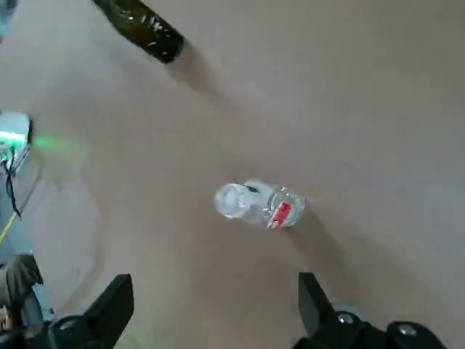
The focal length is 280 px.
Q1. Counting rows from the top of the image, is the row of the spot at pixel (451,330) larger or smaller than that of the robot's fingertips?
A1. Larger.

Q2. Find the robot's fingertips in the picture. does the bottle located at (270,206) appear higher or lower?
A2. Higher.

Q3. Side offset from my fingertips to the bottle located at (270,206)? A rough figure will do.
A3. Right by 2 inches.

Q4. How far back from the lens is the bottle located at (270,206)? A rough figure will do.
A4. 15 inches.

